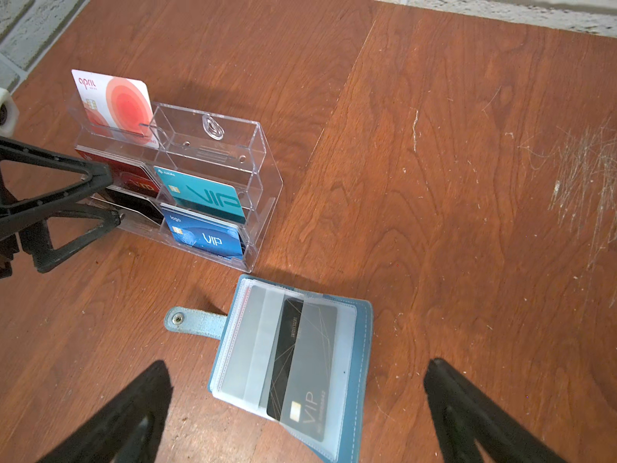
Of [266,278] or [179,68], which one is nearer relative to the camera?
[266,278]

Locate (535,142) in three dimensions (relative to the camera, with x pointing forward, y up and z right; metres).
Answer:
(0.282, 0.088, 0.238)

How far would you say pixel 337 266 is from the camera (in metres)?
0.267

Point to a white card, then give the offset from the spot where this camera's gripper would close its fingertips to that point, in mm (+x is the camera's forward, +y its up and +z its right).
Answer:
(114, 104), offset (144, 162, -181)

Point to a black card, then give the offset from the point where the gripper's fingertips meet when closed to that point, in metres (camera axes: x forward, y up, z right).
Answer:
[299, 361], offset (0.115, -0.049, -0.003)

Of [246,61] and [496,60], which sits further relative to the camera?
[246,61]

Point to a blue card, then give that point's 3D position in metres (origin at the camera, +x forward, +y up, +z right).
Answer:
(206,236), at (0.256, -0.005, -0.102)

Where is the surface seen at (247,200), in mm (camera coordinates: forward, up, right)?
(236, 27, -56)

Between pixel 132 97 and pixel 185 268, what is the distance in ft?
0.539

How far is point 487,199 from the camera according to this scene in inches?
10.64

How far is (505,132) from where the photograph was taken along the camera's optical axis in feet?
0.947

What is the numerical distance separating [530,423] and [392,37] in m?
0.410

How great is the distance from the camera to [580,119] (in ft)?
0.929

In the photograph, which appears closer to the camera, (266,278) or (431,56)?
(266,278)

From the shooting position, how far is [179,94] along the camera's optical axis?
362mm

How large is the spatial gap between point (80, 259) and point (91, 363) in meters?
0.115

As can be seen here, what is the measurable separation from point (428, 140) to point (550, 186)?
12.2 centimetres

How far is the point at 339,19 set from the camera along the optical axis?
367 mm

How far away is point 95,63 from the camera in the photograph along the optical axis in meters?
0.405

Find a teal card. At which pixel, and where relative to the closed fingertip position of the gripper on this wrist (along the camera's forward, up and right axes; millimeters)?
(203, 194), offset (146, 81, -95)

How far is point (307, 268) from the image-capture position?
0.269 m
